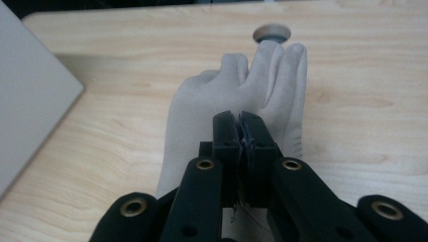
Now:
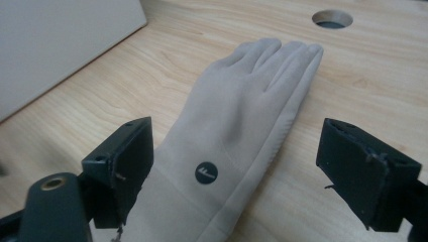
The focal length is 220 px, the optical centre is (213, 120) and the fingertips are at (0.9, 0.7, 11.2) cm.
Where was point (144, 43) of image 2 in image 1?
[91, 114]
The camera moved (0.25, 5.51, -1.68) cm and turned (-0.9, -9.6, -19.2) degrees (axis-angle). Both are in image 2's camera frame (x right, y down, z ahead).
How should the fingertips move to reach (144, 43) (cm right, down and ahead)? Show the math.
Same point in image 1: (91, 114)
Lens distortion: small
Corrected for the turn = (91, 114) rotated by (0.9, 9.6, 19.2) degrees = (143, 80)
Disparity in y = 80 - 43 = 37 px
Pixels from centre = 80 - 120 = -40 px
Depth = (focal length * move down - pixels from centre * move ahead) / disparity = (220 * 5.51 - (-40) * (-1.68)) / 37 = (1212.2 - 67.2) / 37 = 1145 / 37 = 30.9 cm
Right of the camera = (x - centre x) * depth / focal length = (144 - 213) * 30.9 / 220 = -9.7 cm
Down from the camera = (y - centre y) * depth / focal length = (43 - 120) * 30.9 / 220 = -10.8 cm
From the fingertips = (right, down, depth) - fingertips = (-9.7, -10.8, 30.9) - (0.9, 0.7, 11.2) = (-10.6, -11.5, 19.7) cm
If I closed now, would that point be between the fingertips? no
